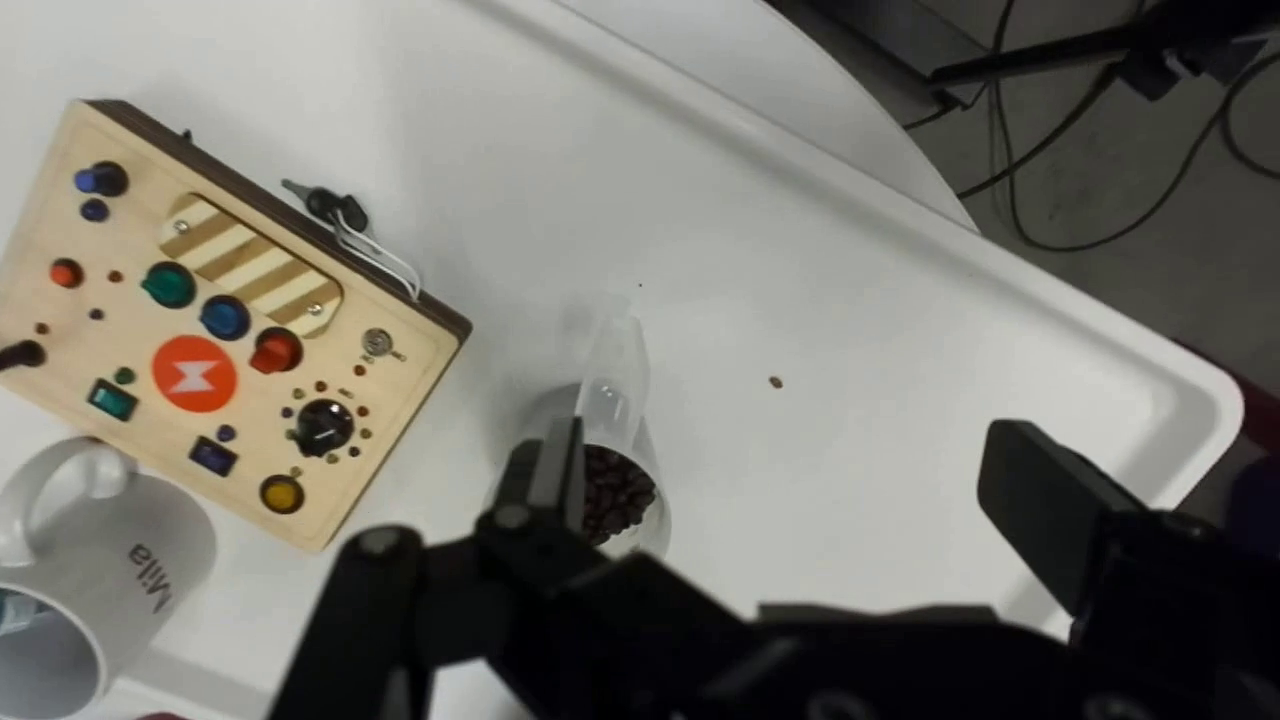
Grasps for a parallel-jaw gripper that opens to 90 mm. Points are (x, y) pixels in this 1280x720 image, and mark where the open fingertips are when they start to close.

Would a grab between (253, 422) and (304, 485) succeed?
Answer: No

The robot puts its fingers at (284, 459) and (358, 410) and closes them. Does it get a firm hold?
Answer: Yes

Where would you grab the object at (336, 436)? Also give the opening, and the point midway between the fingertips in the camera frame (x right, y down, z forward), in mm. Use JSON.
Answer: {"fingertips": [[289, 405], [348, 456]], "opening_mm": 37, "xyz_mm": [-159, 36, 365]}

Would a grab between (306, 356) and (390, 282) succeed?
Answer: No

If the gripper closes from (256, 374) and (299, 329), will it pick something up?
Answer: Yes

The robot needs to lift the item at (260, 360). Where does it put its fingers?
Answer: [[249, 316], [294, 393]]

